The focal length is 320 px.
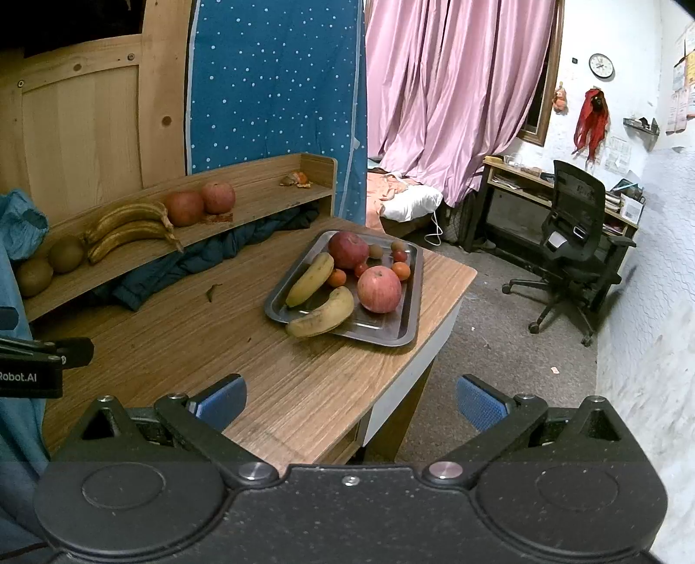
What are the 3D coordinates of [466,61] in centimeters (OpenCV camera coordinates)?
(86.1, -176.1, 182.2)

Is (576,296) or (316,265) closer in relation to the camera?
(316,265)

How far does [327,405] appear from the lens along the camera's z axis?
32.5 centimetres

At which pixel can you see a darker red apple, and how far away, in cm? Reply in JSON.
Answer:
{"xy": [348, 250], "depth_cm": 52.0}

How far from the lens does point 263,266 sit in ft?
1.76

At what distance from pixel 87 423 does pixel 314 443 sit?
25.0 centimetres

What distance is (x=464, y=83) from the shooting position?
1.93 m

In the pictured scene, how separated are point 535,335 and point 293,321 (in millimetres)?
1681

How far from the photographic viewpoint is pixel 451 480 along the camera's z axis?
0.170ft

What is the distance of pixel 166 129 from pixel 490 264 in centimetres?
224.5

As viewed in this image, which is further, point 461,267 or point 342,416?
point 461,267

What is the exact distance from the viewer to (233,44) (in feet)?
1.42

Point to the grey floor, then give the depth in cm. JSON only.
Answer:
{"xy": [499, 338], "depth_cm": 157.8}

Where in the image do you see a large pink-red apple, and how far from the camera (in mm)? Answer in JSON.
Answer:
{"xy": [379, 289], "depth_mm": 437}

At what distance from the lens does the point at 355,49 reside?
2.047 feet

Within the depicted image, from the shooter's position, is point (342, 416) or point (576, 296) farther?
point (576, 296)

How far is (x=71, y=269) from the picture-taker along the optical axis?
344mm

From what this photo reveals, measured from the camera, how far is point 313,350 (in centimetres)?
39.1

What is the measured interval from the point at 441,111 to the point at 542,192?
3.244ft

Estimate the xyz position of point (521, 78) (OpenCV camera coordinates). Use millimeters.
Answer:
(1243, -1605, 1715)
